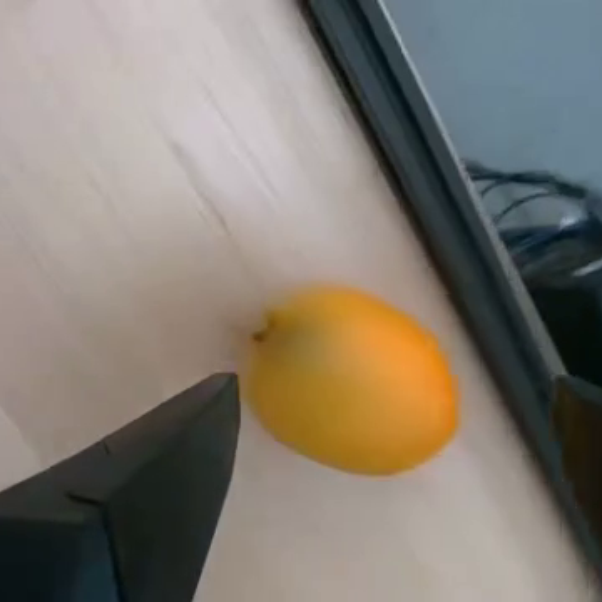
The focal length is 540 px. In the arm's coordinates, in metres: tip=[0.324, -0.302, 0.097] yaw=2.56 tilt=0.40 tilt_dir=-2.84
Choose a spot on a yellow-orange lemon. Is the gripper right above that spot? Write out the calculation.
Yellow-orange lemon: at (350, 382)
Going straight down, the gripper lands at: (343, 358)
Offset right in the image ≈ 0.002 m
Offset up in the image ≈ -0.006 m
Image right, in the arm's axes = (cos(yaw), sin(yaw)) = (cos(2.56), sin(2.56)) = (-0.836, 0.549)
Image up, in the arm's axes = (-sin(yaw), cos(yaw)) = (-0.549, -0.836)
Move = offset right × image right + offset up × image up = 0.002 × (-0.836, 0.549) + (-0.006) × (-0.549, -0.836) = (0.002, 0.006) m
Target = tip + move = (0.324, -0.302) + (0.002, 0.006) = (0.326, -0.296) m
Distance to move = √(0.002² + 0.006²) = 0.006 m
Lined up (within 0.02 m)? 0.006 < 0.02, so yes
